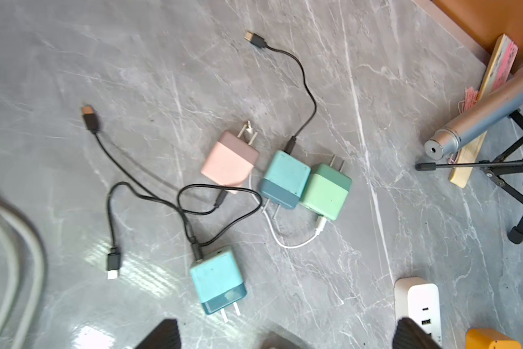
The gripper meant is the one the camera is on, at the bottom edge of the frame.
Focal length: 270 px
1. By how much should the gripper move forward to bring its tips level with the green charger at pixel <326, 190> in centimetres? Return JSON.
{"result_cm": 18.3}
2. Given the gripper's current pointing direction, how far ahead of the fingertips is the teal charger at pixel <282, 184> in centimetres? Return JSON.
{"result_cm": 17.6}
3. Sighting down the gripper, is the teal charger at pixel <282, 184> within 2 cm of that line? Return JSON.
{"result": false}
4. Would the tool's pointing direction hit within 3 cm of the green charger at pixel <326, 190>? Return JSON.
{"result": false}
